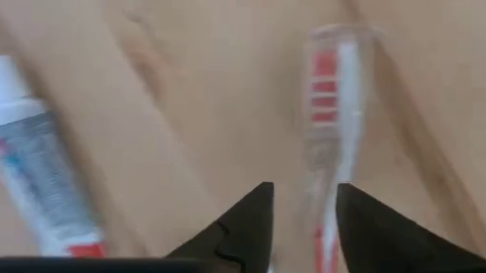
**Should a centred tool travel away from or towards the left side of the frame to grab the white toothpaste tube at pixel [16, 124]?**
towards

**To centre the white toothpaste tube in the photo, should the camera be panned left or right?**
left

